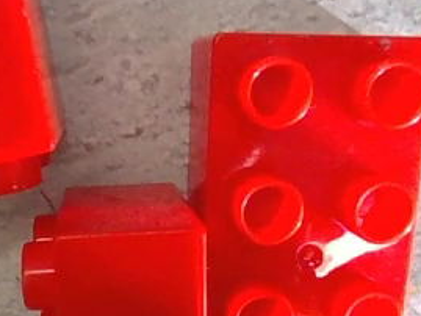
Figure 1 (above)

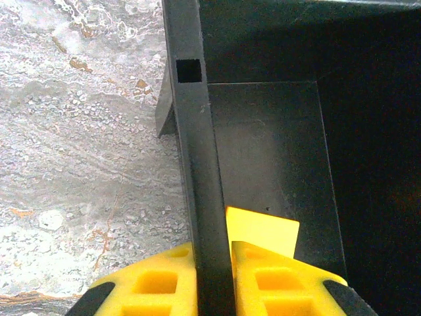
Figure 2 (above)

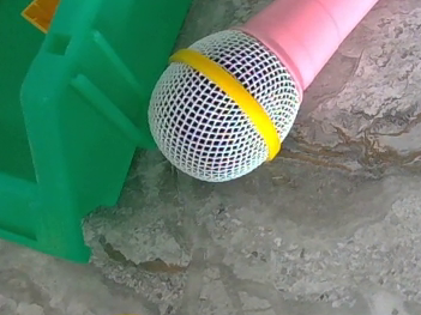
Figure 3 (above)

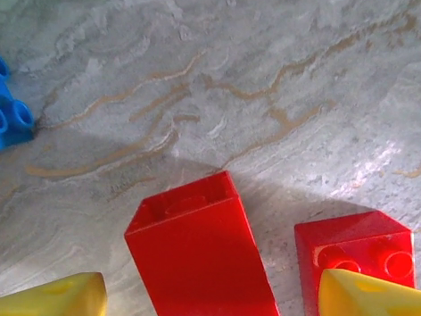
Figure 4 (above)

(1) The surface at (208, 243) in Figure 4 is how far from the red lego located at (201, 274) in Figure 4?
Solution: 9mm
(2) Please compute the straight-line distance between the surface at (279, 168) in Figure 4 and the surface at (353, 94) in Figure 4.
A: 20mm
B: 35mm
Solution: B
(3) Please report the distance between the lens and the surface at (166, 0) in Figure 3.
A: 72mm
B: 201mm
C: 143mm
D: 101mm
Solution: B
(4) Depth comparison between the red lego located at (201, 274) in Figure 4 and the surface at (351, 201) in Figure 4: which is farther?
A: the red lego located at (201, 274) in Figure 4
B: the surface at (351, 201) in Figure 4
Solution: B
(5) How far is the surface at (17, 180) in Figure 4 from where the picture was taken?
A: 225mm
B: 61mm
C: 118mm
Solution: C
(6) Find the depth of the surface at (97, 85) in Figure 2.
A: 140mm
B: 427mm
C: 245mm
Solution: A
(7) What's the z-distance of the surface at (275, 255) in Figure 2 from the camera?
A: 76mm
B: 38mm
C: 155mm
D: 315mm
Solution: A
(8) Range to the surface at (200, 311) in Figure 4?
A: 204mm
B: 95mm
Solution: B
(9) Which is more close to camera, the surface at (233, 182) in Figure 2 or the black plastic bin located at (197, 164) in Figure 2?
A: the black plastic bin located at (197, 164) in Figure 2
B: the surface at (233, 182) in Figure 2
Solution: A
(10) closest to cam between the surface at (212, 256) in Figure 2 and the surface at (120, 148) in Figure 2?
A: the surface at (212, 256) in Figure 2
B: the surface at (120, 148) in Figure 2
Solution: A
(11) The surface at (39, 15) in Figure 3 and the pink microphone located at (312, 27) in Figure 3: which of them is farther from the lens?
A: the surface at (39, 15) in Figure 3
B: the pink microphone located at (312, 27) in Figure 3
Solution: A
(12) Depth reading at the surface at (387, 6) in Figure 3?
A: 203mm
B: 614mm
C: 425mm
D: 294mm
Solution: A
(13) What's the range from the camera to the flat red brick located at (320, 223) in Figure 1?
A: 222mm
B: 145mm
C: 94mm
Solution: C
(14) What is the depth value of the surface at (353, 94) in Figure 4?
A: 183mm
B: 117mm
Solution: B
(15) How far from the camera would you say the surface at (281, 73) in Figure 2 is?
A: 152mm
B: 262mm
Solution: A
